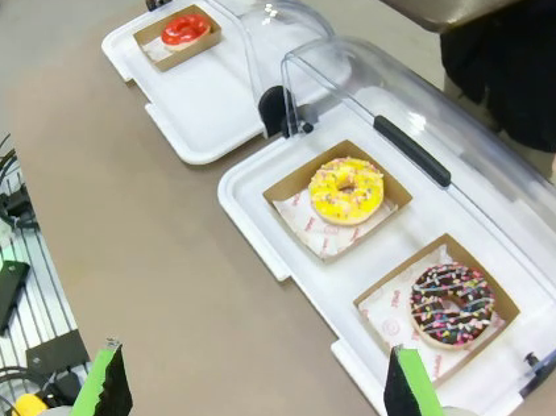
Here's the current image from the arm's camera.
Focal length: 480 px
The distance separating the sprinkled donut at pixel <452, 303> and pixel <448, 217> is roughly 13.5 cm.
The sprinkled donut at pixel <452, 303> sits 48.3 cm from the camera.
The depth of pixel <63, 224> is 68.0 cm.
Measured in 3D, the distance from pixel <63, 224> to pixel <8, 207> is 30.9 cm.
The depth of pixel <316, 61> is 51.1 cm.
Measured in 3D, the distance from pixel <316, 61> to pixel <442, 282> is 27.6 cm.
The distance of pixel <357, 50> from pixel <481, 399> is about 41.8 cm.
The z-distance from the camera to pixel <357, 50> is 54.9 cm.
